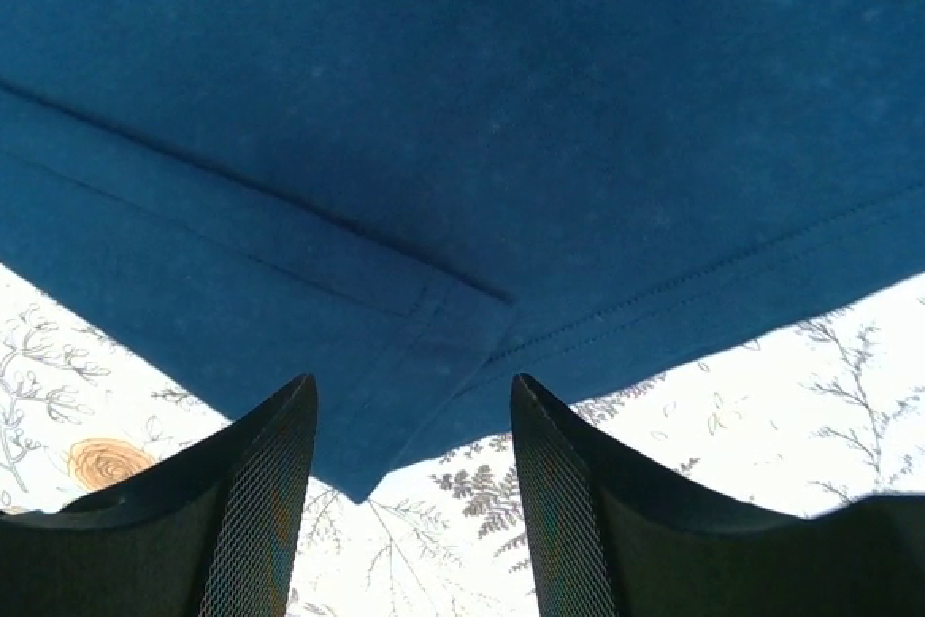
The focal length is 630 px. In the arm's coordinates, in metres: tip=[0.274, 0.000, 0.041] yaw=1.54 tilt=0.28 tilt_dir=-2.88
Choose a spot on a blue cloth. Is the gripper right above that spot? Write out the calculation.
Blue cloth: at (411, 164)
Where the gripper would land: (422, 311)
Gap right in the image: about -0.003 m
Gap up in the image: about 0.042 m
Image right, in the arm's axes = (cos(yaw), sin(yaw)) = (cos(1.54), sin(1.54)) = (0.031, 1.000)
Image up, in the arm's axes = (-sin(yaw), cos(yaw)) = (-1.000, 0.031)
Move = gap right * image right + gap up * image up = -0.003 * (0.031, 1.000) + 0.042 * (-1.000, 0.031) = (-0.042, -0.002) m
Goal = tip + move = (0.274, 0.000) + (-0.042, -0.002) = (0.232, -0.002) m
Length of the move = sqrt((-0.042)^2 + (-0.002)^2) = 0.042 m
Lined up (within 0.02 m)? 0.042 >= 0.02, so no
